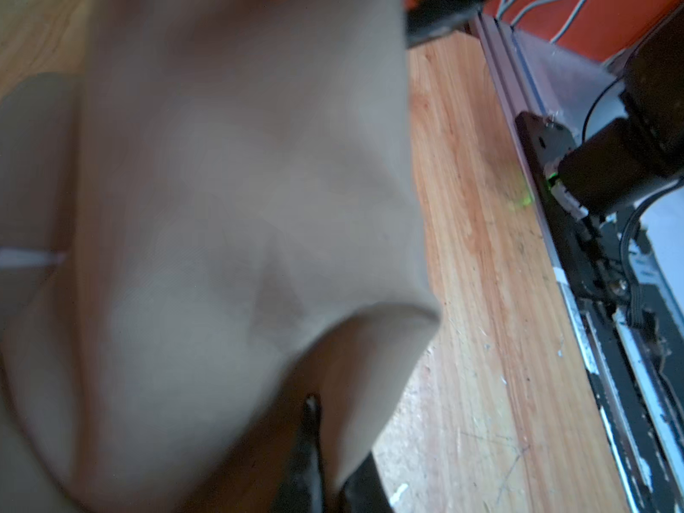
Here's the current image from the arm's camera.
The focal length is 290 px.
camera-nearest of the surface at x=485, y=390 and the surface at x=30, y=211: surface at x=30, y=211
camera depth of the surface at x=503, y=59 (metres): 0.368
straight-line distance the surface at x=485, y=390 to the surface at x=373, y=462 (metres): 0.131
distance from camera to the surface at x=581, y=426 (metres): 0.183
